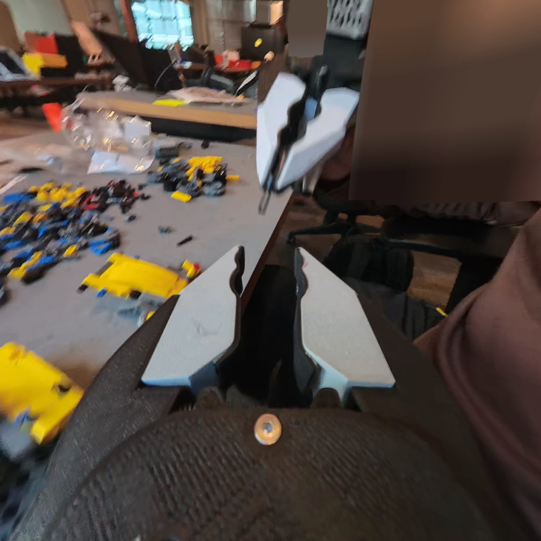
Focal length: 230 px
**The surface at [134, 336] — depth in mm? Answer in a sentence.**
I'd say 76 mm.

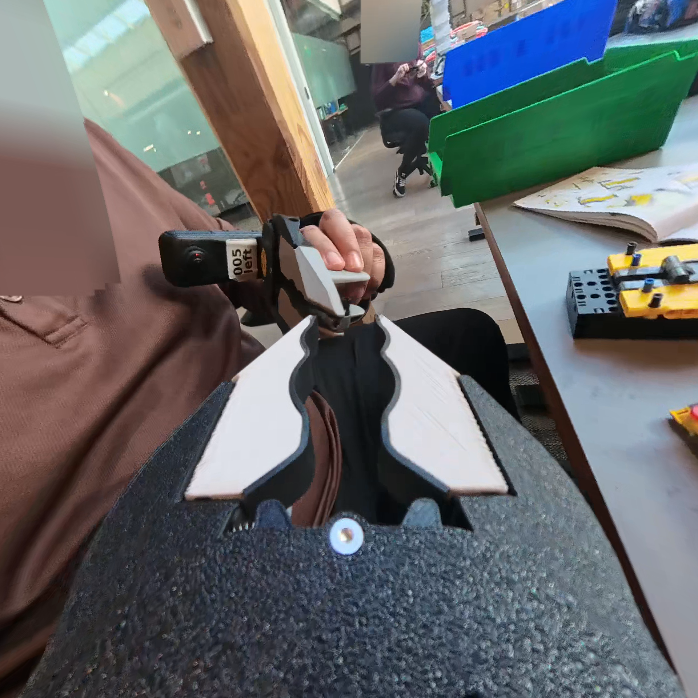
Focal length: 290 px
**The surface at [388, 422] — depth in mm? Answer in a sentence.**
I'd say 79 mm.

